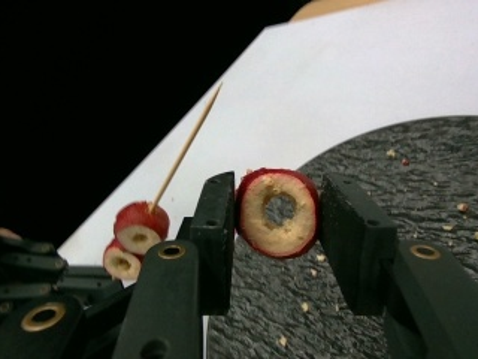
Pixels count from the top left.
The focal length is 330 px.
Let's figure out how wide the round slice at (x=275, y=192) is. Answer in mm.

21 mm.

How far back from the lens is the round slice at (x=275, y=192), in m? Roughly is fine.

0.09 m.

